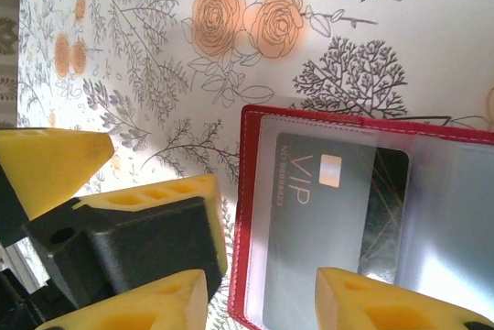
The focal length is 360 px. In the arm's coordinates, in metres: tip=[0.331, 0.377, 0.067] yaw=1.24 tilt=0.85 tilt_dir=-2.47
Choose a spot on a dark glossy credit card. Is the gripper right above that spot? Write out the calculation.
Dark glossy credit card: pixel (327, 240)
Spot straight below the gripper: (351, 245)
Error right in the picture ≈ -0.009 m
Error up in the picture ≈ 0.000 m
Picture right, in the arm's axes = (cos(yaw), sin(yaw)) = (cos(1.24), sin(1.24)) = (0.325, 0.946)
Picture up, in the arm's axes = (-sin(yaw), cos(yaw)) = (-0.946, 0.325)
Move = error right × picture right + error up × picture up = -0.009 × (0.325, 0.946) + 0.000 × (-0.946, 0.325) = (-0.003, -0.009) m
Goal = tip + move = (0.331, 0.377) + (-0.003, -0.009) = (0.328, 0.368) m
Length of the move = √((-0.003)² + (-0.009)²) = 0.009 m
Lined up (within 0.02 m)? 0.009 < 0.02, so yes
